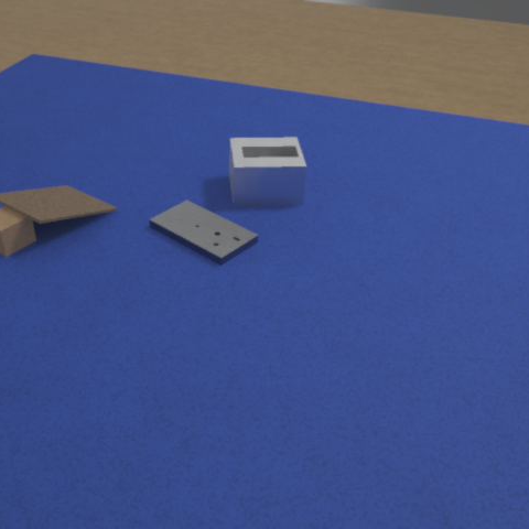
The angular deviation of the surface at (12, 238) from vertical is 0 deg.
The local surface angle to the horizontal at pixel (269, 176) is 90 deg.
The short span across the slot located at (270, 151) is 3.1cm.
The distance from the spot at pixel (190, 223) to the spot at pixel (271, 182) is 12.1cm.
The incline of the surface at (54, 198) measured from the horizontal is 18 deg.
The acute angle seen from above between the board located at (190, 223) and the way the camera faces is 52 deg.
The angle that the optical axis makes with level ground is 36 deg.
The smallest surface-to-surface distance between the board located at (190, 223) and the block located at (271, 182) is 4.2cm.
